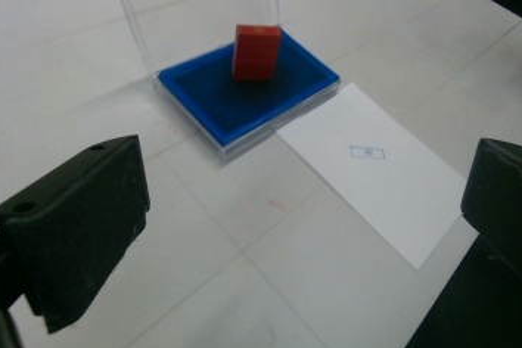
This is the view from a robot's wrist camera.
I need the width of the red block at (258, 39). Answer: ~3.2 cm
